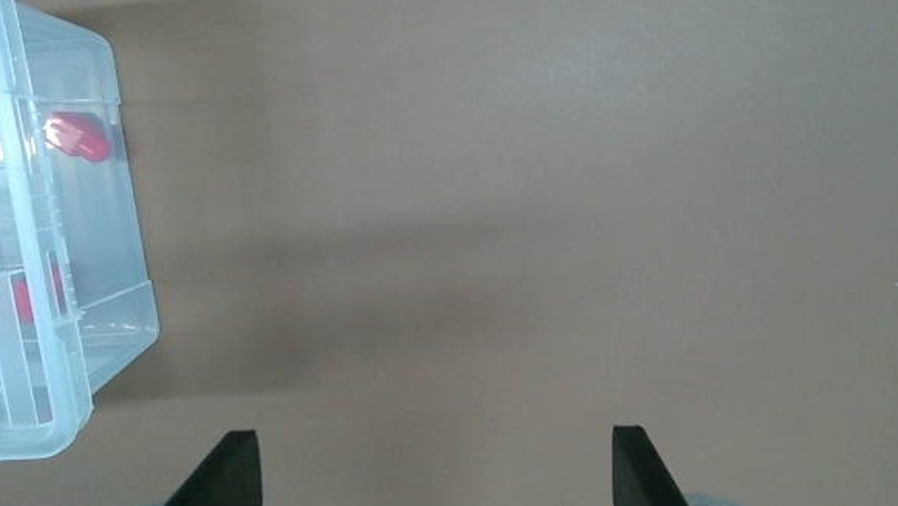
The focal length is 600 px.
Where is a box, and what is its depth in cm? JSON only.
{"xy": [65, 304], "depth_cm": 48.3}
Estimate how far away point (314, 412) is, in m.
0.658
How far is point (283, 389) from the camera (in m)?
0.656
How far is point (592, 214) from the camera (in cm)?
61.2
